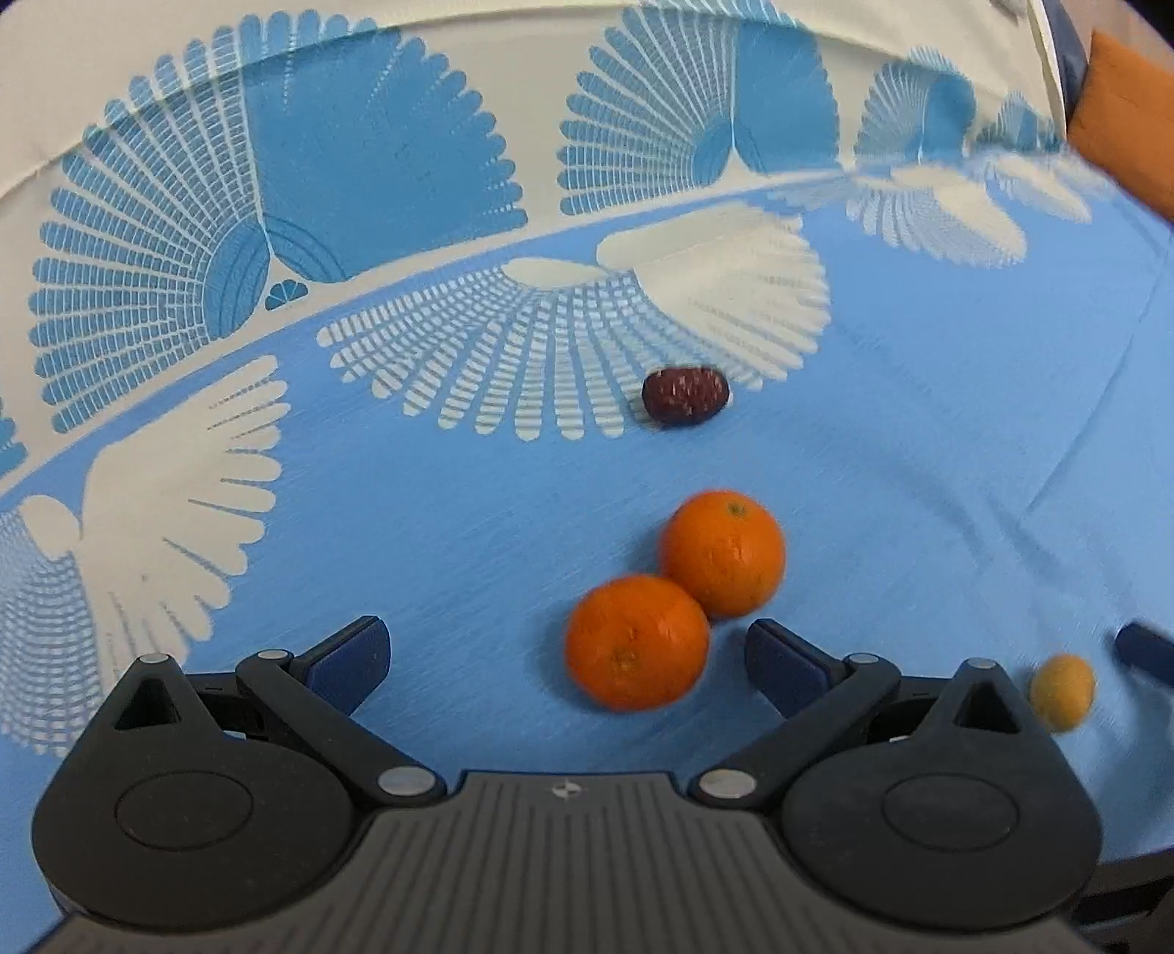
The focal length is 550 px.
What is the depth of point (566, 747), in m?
0.137
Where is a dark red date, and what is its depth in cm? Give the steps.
Position in the image: (684, 395)
Edge pixels: (641, 397), (729, 397)
Apparent size = 729 - 641 = 88 px
Real size: about 3.3 cm
Depth = focal length * real size / apparent size = 550 * 3.3 / 88 = 20.6 cm
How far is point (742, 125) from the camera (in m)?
0.307
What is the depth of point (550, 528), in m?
0.180
